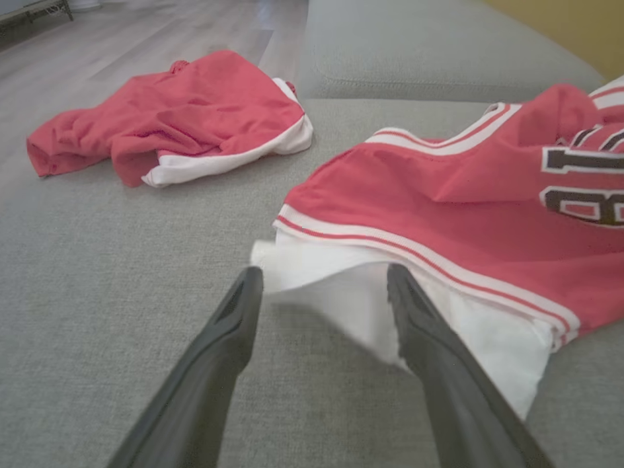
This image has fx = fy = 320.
By my estimate, the jersey at (495, 214) is 16.3cm from the camera.
From the jersey at (495, 214) to the white hem at (336, 293) it is 9.2cm.
The camera depth at the white hem at (336, 293) is 16.3cm.
